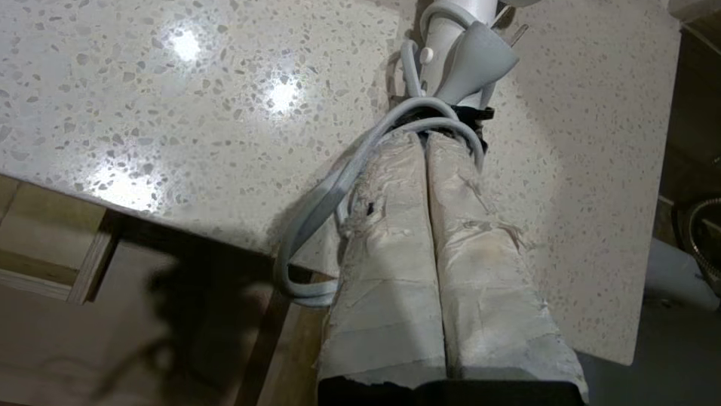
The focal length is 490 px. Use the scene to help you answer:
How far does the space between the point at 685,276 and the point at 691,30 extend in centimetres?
50.6

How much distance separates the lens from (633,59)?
35.6cm

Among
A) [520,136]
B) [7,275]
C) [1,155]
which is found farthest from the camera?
[7,275]

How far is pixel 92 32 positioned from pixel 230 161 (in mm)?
86

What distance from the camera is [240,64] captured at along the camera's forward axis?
255mm

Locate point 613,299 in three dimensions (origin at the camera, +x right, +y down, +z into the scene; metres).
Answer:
(0.175, 0.067, 0.332)

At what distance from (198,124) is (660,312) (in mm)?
862

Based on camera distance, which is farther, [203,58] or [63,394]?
[63,394]

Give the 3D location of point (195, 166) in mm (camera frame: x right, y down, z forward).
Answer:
(-80, -18, 241)

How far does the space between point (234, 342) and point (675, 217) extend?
2.444 ft

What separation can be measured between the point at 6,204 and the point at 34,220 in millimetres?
42

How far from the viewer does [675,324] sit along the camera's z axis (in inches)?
32.99

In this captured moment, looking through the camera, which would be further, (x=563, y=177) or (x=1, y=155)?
(x=563, y=177)

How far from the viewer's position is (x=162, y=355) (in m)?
0.753

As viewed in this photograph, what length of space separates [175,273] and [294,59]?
58.7cm

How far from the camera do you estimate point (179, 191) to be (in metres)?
0.237

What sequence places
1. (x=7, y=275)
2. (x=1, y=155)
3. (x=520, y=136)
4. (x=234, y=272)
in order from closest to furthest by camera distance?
(x=1, y=155) → (x=520, y=136) → (x=7, y=275) → (x=234, y=272)

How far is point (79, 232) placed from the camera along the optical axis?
73.6 centimetres

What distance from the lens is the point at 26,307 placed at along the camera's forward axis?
27.08 inches

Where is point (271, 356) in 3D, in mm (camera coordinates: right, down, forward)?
(-126, 218, 710)

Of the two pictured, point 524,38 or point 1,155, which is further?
point 524,38

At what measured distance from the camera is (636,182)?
13.74 inches

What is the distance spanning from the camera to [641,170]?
0.352m
